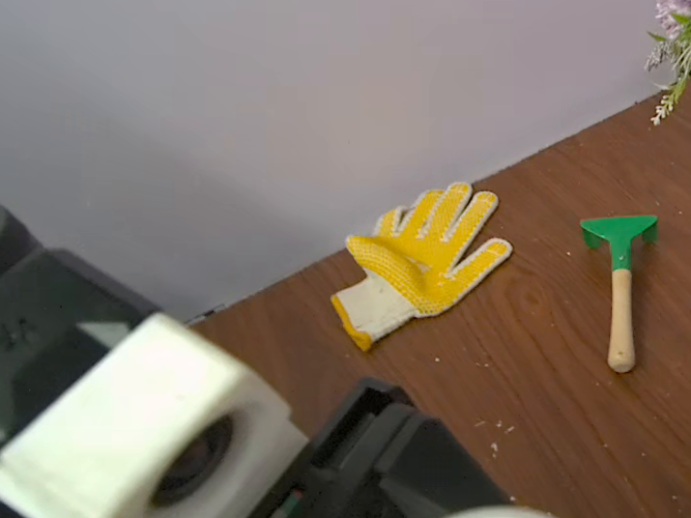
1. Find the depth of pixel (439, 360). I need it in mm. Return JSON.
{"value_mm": 577}
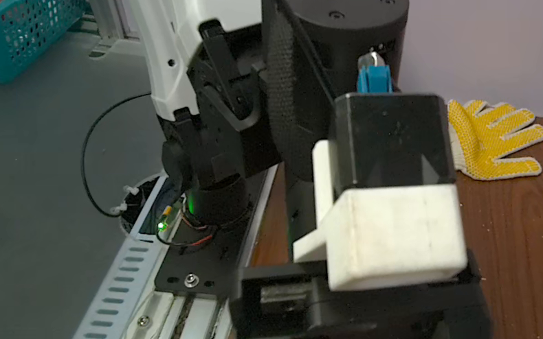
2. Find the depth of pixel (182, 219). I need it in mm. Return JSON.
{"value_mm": 542}
